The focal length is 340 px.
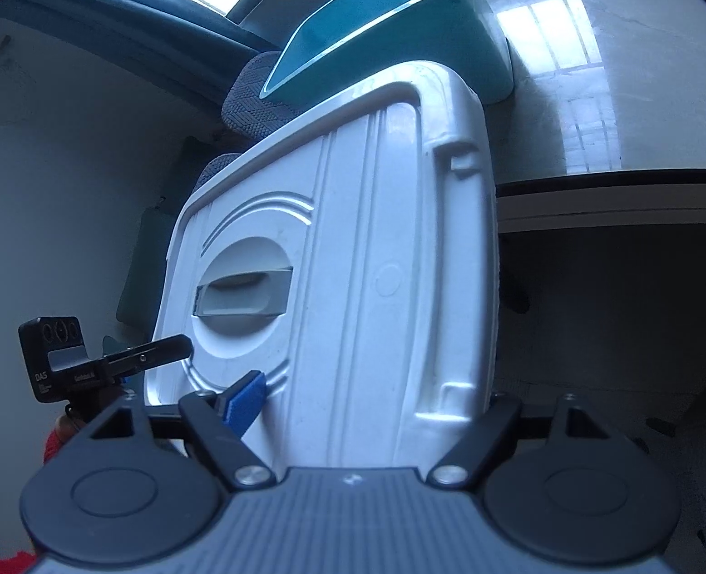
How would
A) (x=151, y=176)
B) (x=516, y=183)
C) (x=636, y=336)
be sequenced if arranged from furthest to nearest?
(x=151, y=176) → (x=636, y=336) → (x=516, y=183)

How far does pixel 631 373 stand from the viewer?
2.248ft

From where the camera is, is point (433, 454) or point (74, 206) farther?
point (74, 206)

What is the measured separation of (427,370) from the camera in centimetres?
8.7

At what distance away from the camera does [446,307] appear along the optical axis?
0.090 meters

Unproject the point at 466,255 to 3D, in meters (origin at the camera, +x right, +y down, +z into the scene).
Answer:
(0.031, -0.009, 0.089)

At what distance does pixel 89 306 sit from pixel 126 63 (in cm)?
115.7

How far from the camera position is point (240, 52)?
0.931m

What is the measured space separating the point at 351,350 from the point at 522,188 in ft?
0.814

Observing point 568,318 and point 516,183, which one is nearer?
point 516,183

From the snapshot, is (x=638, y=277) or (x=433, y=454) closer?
(x=433, y=454)

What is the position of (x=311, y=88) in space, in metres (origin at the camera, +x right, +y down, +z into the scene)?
(-0.045, -0.213, 0.314)

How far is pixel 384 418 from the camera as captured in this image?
0.308ft

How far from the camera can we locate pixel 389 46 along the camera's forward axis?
0.240 m

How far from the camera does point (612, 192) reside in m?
0.208

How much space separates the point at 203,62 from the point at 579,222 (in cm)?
127.6

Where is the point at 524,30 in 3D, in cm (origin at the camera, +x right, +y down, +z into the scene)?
(22.8, -34.4, 30.7)

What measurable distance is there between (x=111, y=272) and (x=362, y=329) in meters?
1.788

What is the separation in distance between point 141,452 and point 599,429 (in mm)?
103

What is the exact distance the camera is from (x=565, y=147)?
0.243m

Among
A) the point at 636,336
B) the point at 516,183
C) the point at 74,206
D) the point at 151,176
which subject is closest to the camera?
the point at 516,183

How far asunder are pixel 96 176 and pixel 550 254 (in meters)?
2.033

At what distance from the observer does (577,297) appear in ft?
2.839
